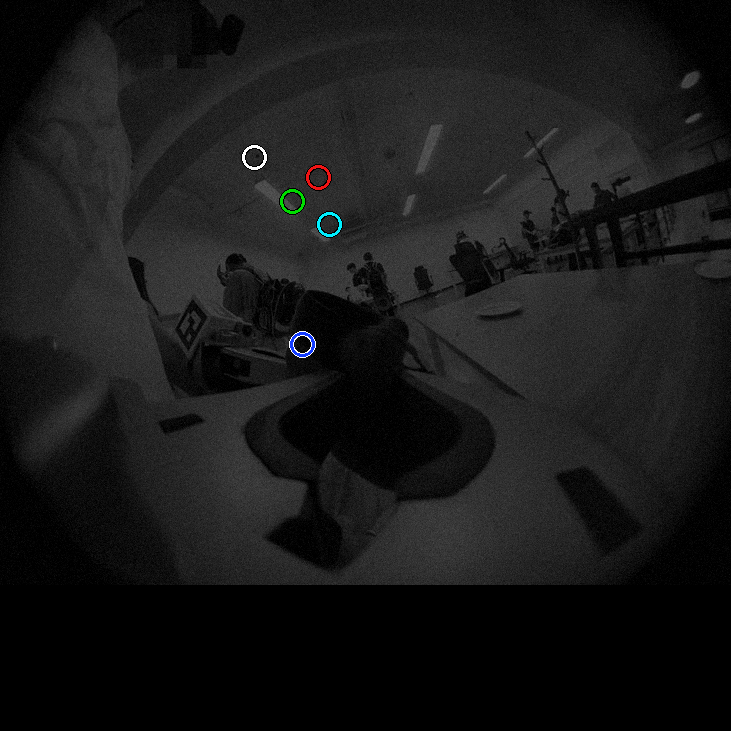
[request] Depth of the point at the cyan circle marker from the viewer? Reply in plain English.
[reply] The distance from the camera to the point at the cyan circle marker comes out to 5.10 m.
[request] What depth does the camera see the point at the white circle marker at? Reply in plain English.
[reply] From the viewpoint of this photo, the point at the white circle marker is 1.93 m away.
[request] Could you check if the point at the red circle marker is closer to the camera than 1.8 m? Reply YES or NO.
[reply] NO
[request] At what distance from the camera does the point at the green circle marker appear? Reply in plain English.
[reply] The point at the green circle marker sits 3.39 m from the camera.
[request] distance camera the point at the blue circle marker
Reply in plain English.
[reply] The point at the blue circle marker has a depth from the camera of 0.11 m.
